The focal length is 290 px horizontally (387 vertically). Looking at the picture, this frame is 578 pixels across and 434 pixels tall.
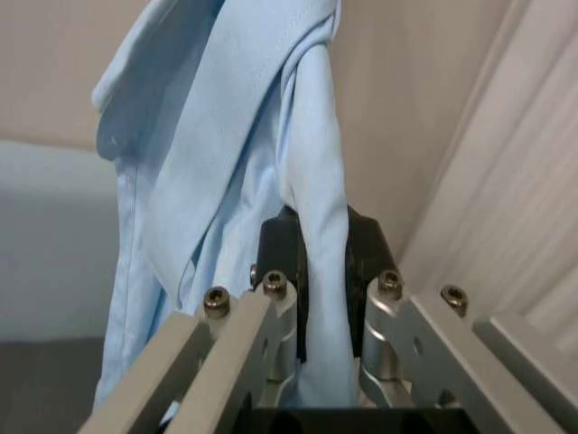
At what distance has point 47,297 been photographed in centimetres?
72.1

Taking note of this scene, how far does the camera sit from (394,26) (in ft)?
1.930

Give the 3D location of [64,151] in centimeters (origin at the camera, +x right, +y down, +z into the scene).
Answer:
(-49.6, -11.3, 65.1)

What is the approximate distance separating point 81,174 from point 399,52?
2.318 ft

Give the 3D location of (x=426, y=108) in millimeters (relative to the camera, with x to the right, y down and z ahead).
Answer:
(325, -190, 675)

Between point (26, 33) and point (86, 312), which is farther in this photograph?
point (86, 312)

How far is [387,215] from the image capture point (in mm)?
818

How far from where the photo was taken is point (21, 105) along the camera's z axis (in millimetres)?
609

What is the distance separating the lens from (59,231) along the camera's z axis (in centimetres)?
63.9

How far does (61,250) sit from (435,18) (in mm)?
893

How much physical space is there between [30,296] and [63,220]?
22.0 centimetres

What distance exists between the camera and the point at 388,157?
28.90 inches

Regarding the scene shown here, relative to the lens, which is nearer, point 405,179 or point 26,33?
point 26,33

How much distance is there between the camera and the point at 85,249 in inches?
26.23

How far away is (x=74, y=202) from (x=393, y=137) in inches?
28.40

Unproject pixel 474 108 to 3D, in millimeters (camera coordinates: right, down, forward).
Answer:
(430, -189, 663)

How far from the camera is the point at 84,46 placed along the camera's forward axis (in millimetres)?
568

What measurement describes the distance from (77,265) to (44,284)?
10.1cm

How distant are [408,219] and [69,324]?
3.104ft

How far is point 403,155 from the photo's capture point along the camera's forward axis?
0.731 meters
